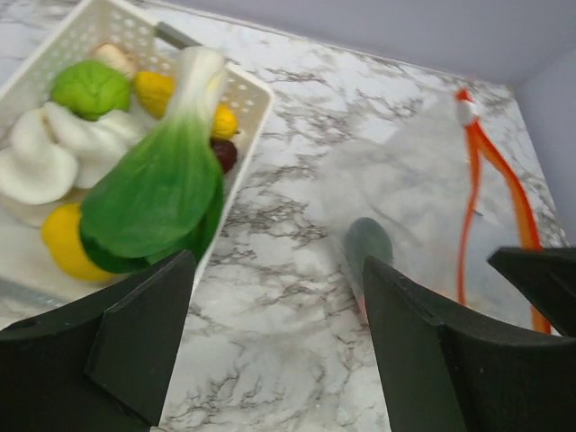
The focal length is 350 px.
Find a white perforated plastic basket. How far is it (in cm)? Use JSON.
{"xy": [99, 22], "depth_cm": 36.7}
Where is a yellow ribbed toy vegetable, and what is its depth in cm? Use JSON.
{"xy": [60, 229], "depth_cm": 28.9}
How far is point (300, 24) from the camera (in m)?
0.563
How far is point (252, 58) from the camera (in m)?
0.516
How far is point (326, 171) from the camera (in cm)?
50.7
